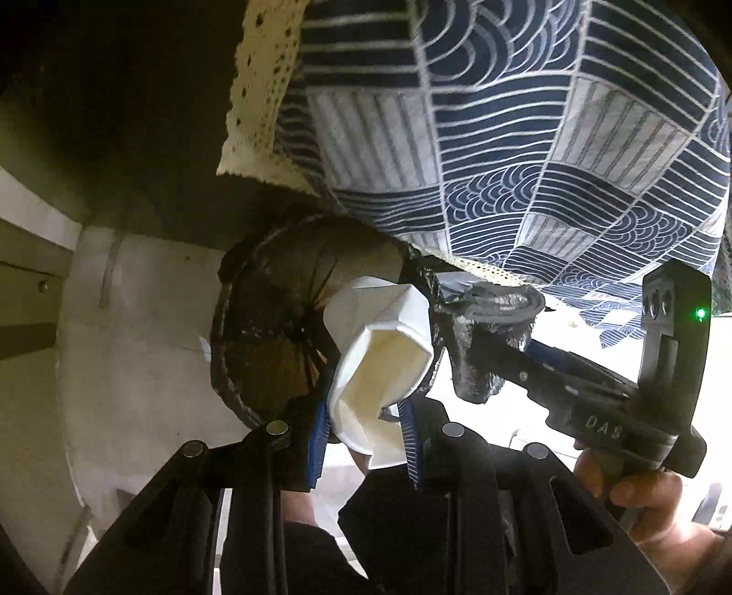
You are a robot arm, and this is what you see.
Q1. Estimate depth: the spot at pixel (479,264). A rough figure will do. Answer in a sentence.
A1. The spot at pixel (479,264) sits about 316 millimetres away.

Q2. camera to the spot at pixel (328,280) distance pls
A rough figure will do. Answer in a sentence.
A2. It's about 373 millimetres away.

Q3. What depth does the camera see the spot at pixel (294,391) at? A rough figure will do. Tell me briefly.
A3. Approximately 324 millimetres.

